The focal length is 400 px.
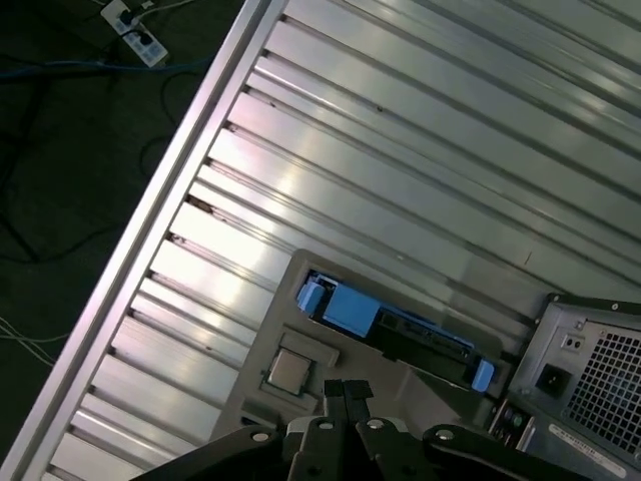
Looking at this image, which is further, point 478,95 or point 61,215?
point 61,215

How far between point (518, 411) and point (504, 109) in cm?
28.4

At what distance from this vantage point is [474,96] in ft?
1.28

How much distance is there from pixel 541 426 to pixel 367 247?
20.4 centimetres

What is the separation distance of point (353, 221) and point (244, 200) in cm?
10.5

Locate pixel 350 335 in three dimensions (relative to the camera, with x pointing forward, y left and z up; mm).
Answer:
(221, -18, -50)

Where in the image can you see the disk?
[386, 321]

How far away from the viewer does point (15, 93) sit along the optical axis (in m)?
1.18

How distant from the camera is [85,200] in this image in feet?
3.90

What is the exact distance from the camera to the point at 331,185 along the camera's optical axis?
384mm

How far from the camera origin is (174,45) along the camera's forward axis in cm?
122.3

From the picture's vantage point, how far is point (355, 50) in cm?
39.1

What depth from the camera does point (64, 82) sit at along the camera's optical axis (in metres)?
1.19

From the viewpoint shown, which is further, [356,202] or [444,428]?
[356,202]

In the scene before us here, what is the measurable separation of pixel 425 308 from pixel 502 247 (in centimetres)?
9.8

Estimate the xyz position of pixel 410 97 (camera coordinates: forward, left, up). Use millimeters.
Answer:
(390, -91, 145)

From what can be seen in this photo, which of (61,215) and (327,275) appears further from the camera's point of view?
(61,215)

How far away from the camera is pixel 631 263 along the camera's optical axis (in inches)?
15.34
